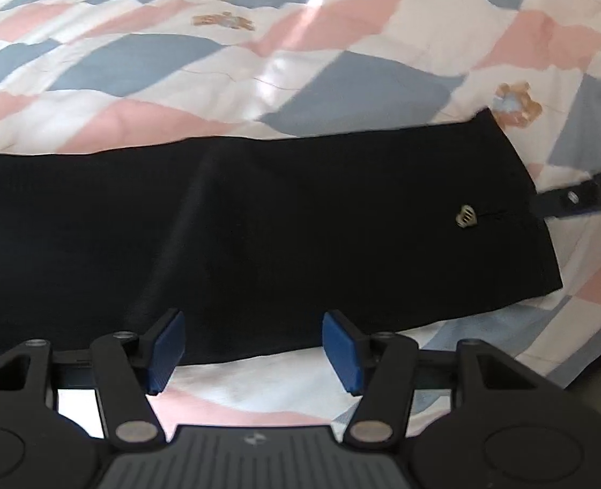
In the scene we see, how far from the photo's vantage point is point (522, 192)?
0.270 metres

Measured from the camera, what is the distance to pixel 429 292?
26.3 cm

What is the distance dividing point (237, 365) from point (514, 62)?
0.369 metres

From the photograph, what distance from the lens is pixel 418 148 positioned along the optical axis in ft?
1.006

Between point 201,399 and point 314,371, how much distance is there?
7.6 centimetres

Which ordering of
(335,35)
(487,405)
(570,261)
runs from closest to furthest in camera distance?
(487,405), (570,261), (335,35)

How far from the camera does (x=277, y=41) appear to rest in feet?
1.323

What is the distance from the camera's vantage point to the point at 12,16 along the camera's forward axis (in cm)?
48.7

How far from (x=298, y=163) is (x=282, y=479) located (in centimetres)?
26.7

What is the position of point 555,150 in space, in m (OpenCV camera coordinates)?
(0.213, -0.072, 0.276)

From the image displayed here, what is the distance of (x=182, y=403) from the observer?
9.25 inches

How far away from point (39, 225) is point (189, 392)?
173 mm

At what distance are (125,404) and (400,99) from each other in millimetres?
352

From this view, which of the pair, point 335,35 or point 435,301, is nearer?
point 435,301

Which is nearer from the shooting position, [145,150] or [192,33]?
[145,150]

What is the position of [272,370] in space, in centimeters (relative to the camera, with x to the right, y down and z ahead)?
(-1.7, 8.2, 25.1)

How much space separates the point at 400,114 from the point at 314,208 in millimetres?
135

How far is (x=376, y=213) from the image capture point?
0.284 metres

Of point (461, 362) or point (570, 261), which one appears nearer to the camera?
point (461, 362)

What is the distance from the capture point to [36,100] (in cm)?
35.9

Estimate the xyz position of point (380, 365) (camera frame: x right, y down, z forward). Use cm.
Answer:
(1.9, 2.8, 8.9)

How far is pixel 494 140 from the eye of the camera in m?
0.293

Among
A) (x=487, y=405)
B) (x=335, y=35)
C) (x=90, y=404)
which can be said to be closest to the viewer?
(x=487, y=405)
